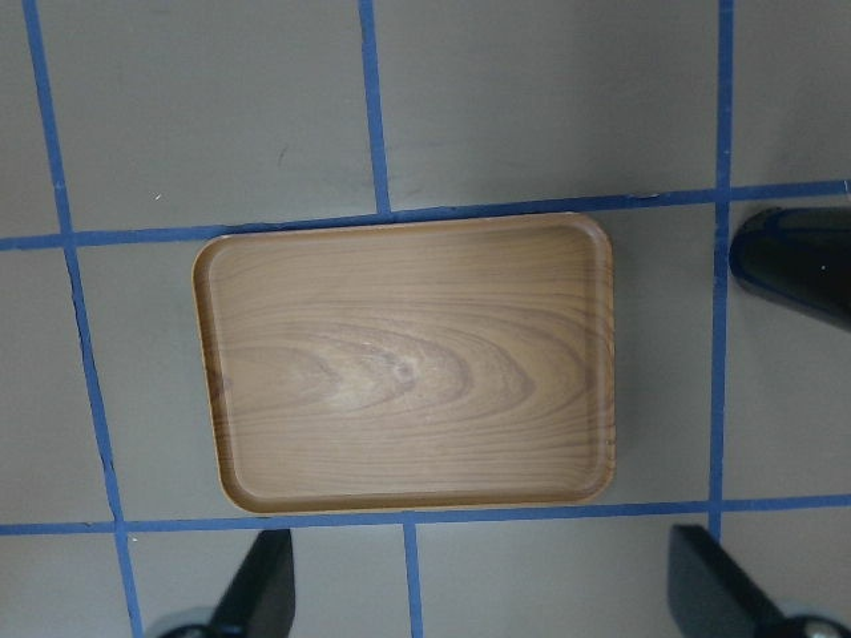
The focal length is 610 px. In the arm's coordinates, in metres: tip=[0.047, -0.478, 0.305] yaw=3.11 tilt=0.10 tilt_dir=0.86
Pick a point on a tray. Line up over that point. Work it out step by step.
Tray: pixel (400, 366)
Going straight down, the gripper lands at: (471, 322)
Offset right in the picture ≈ -0.054 m
Offset up in the picture ≈ -0.034 m
Picture right, in the arm's axes = (cos(yaw), sin(yaw)) = (cos(3.11), sin(3.11)) = (-1.000, 0.032)
Picture up, in the arm's axes = (-sin(yaw), cos(yaw)) = (-0.032, -1.000)
Move = offset right × picture right + offset up × picture up = -0.054 × (-1.000, 0.032) + (-0.034) × (-0.032, -1.000) = (0.055, 0.032) m
Goal = tip + move = (0.047, -0.478) + (0.055, 0.032) = (0.102, -0.446) m
Length of the move = √(0.055² + 0.032²) = 0.064 m
Lined up already (within 0.02 m)? 0.064 ≥ 0.02, so no
